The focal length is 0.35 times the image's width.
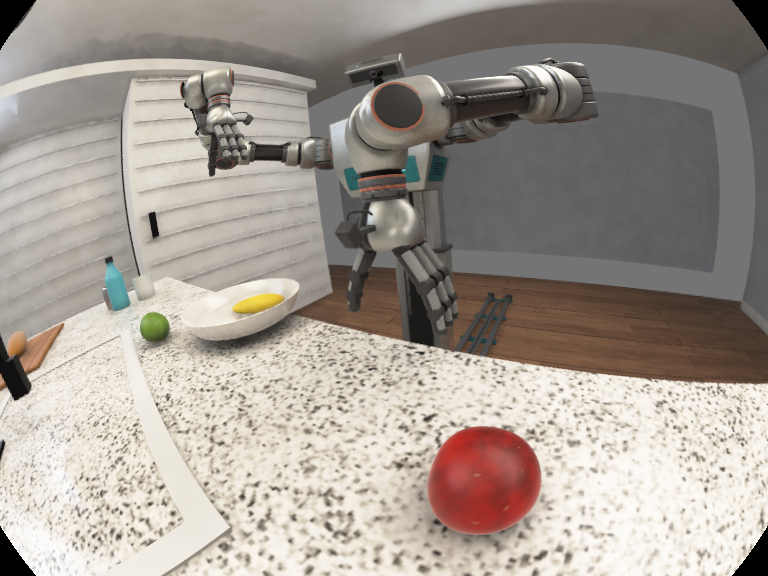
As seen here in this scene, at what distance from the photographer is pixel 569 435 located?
181 millimetres

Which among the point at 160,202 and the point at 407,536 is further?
the point at 160,202

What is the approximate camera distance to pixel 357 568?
107 mm

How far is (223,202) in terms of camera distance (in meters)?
2.109

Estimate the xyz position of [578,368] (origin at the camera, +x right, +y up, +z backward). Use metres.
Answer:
(1.328, -0.549, -1.473)

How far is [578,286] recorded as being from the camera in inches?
109.50

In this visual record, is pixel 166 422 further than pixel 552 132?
No

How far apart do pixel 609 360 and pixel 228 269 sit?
3.251 m

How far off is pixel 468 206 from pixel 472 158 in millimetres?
937

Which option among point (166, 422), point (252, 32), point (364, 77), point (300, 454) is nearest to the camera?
point (300, 454)

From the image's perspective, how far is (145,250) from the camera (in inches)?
61.31

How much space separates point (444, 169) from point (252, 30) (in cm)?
250.4

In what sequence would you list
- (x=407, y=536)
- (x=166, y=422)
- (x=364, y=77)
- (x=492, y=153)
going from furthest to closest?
(x=492, y=153), (x=364, y=77), (x=166, y=422), (x=407, y=536)

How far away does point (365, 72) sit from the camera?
2.143 ft

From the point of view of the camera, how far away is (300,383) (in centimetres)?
31.6

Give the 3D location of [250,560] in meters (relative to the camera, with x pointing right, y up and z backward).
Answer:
(-0.093, -0.190, -0.104)

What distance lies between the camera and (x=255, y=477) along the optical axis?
0.180 metres

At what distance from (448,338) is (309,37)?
3008 mm

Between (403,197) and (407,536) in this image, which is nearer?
(407,536)

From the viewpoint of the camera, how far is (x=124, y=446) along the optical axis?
17.8cm

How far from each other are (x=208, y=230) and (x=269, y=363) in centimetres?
225.1

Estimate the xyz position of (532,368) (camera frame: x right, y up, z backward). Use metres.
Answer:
(0.179, -0.097, -0.285)

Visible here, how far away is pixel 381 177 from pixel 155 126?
2.491m
